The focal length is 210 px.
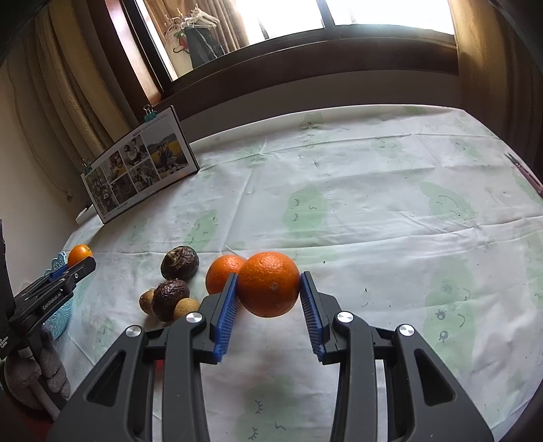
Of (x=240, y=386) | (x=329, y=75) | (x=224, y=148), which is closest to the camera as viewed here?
(x=240, y=386)

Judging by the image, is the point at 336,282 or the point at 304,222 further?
the point at 304,222

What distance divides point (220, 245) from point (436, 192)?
0.772 ft

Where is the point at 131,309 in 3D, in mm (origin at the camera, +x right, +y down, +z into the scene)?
(-159, 97, 187)

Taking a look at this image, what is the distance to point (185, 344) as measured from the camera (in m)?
0.06

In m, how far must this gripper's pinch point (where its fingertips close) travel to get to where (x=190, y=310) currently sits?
0.07

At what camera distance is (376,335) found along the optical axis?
6.9 centimetres

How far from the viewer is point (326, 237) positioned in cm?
17.7

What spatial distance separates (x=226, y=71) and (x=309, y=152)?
52.0 cm

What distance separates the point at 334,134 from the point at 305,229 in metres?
0.20

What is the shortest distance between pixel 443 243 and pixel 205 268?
0.726ft

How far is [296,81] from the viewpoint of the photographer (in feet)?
1.77

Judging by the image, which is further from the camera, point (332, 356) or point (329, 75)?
point (329, 75)

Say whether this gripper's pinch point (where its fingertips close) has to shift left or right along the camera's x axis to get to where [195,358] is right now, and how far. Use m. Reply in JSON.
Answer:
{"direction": "left", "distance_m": 0.029}

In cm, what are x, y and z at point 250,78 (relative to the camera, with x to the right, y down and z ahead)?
(-6.3, -47.6, 56.0)

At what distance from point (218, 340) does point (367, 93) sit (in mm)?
708

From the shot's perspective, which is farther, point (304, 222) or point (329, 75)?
point (329, 75)

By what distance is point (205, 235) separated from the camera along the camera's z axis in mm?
234

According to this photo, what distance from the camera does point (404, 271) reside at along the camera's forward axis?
0.424 feet

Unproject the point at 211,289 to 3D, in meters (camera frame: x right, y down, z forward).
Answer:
(-0.043, 0.048, 0.145)

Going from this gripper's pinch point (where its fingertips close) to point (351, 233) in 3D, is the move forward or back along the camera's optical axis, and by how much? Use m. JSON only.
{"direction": "forward", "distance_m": 0.042}

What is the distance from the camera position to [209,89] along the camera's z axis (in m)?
0.60

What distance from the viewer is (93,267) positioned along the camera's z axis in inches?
7.12

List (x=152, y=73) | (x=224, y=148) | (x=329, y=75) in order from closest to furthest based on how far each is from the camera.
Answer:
(x=224, y=148) < (x=329, y=75) < (x=152, y=73)

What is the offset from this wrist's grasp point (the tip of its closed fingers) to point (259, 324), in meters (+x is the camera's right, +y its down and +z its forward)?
(-0.009, 0.037, 0.012)

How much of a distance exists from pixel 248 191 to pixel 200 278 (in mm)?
126

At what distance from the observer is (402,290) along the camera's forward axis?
4.77 inches
